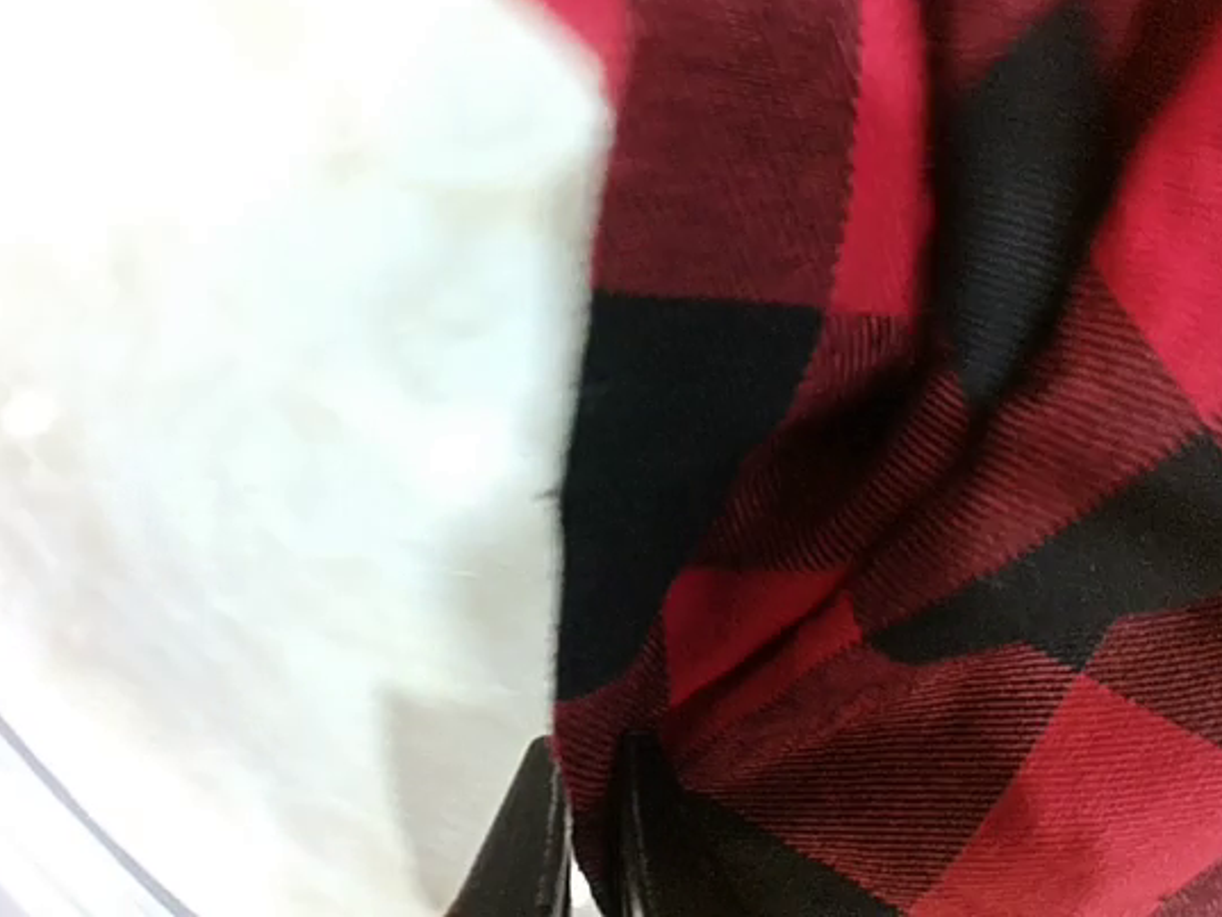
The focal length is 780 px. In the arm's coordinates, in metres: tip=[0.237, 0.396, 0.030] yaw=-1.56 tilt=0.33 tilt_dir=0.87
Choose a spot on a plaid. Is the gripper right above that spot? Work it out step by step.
Plaid: pixel (936, 497)
Going straight down, the gripper lands at: (626, 679)
Error right in the image ≈ 0.041 m
Error up in the image ≈ 0.035 m
Image right, in the arm's axes = (cos(yaw), sin(yaw)) = (cos(-1.56), sin(-1.56)) = (0.011, -1.000)
Image up, in the arm's axes = (-sin(yaw), cos(yaw)) = (1.000, 0.011)
Move = error right · image right + error up · image up = 0.041 · (0.011, -1.000) + 0.035 · (1.000, 0.011) = (0.035, -0.041) m
New position = tip + move = (0.237, 0.396) + (0.035, -0.041) = (0.272, 0.355) m
Distance to move = √(0.035² + (-0.041)²) = 0.054 m
Lined up (within 0.02 m)? 0.054 ≥ 0.02, so no
